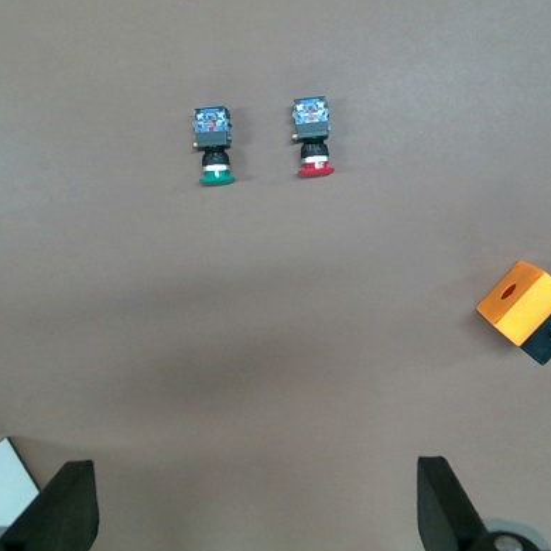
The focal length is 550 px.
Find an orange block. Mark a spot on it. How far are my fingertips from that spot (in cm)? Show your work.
Where the fingertips would meet: pixel (256, 468), depth: about 16.4 cm
Orange block: pixel (520, 303), depth: about 53.2 cm
Forward = object depth - fingertip depth = 53.2 - 16.4 = 36.8 cm
Right of the fingertips: about 23.3 cm
Down from the fingertips: about -2.7 cm
Distance = sqrt(forward^2 + right^2 + down^2) = sqrt(36.8^2 + 23.3^2 + (-2.7)^2) = 43.6 cm
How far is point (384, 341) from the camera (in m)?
0.628
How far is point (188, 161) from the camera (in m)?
0.608
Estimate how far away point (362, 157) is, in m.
0.592
